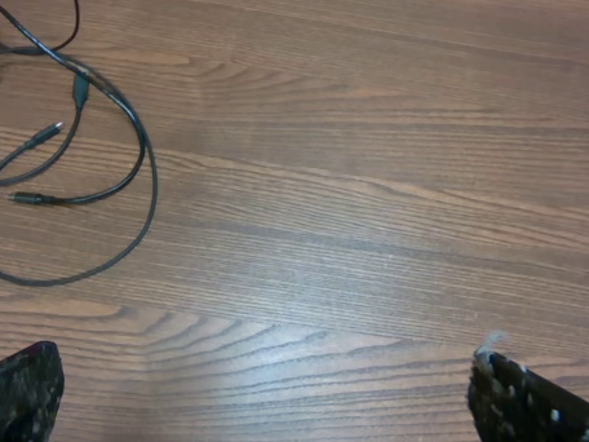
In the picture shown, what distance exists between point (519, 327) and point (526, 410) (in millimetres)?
388

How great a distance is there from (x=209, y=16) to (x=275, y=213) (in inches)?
10.41

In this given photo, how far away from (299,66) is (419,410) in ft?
1.245

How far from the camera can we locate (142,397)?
337 millimetres

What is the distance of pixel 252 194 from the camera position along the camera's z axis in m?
0.420

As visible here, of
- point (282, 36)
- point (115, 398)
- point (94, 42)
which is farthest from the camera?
point (282, 36)

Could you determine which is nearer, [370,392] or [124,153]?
[370,392]

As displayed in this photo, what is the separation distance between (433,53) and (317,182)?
0.246 m

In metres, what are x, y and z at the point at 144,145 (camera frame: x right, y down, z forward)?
(-0.153, -0.077, 0.418)

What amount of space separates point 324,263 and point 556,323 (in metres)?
0.238

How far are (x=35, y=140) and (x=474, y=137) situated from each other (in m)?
0.472

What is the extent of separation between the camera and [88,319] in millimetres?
351

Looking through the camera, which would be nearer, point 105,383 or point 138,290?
point 105,383

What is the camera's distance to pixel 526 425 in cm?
7.9

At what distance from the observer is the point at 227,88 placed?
1.517ft

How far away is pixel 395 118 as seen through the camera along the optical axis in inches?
19.10

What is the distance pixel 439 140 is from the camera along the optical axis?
0.483m

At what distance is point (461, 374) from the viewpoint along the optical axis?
1.280ft

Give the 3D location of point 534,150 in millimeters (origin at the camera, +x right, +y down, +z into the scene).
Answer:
(278, -82, 501)

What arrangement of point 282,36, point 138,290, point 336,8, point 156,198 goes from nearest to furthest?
point 138,290, point 156,198, point 282,36, point 336,8

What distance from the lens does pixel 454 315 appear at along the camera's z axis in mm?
410

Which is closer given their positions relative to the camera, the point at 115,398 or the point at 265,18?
the point at 115,398

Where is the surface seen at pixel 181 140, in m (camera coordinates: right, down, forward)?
(-0.117, -0.084, 0.429)
